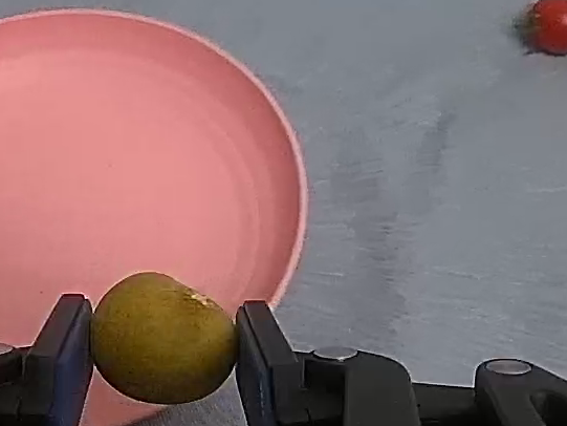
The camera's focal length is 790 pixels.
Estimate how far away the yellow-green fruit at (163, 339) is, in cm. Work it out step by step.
Physical size: about 2.1 cm
Endpoints: (131, 397), (191, 289)
Size in the image = sqrt((191 - 131)^2 + (397 - 289)^2) = 124 px
Distance = focal length * physical size / size in the image = 790 * 2.1 / 124 = 13.4 cm
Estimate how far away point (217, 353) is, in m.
0.129
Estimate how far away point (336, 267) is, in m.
0.291
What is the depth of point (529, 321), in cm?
26.7
